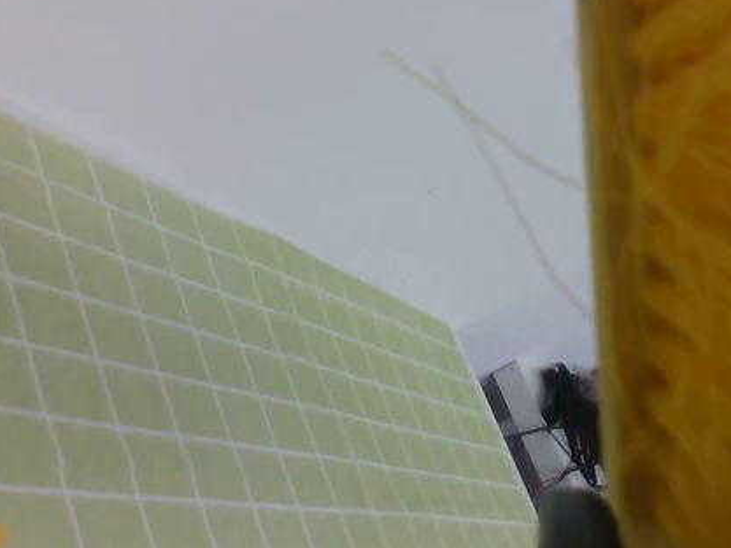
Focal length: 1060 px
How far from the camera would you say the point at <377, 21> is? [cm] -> 65.4 cm.
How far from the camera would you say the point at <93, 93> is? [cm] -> 64.5 cm.
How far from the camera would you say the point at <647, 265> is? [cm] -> 10.8 cm.
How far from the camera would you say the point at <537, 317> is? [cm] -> 108.9 cm.
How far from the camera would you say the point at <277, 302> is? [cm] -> 79.9 cm.
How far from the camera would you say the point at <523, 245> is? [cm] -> 94.8 cm.
